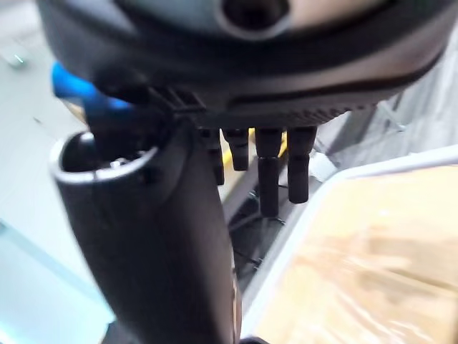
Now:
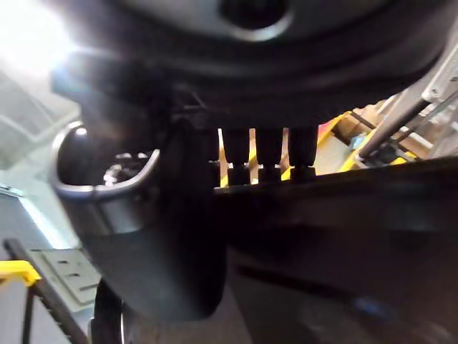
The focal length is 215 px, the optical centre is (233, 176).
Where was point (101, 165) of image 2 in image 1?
moved
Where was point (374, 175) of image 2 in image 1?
moved
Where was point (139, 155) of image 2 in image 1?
moved
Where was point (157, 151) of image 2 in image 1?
moved
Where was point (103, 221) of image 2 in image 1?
on the gripper
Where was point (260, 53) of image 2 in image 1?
moved
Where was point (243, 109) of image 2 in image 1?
on the gripper
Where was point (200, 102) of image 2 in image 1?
on the gripper
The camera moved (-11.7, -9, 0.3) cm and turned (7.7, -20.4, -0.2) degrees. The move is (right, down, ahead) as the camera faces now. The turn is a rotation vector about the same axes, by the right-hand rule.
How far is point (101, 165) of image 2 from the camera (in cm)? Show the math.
Same point in image 1: it moved, so can't triangulate
Estimated depth ≈ 4.6 cm
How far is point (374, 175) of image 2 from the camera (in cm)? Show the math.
Same point in image 1: it moved, so can't triangulate
Estimated depth ≈ 4.9 cm
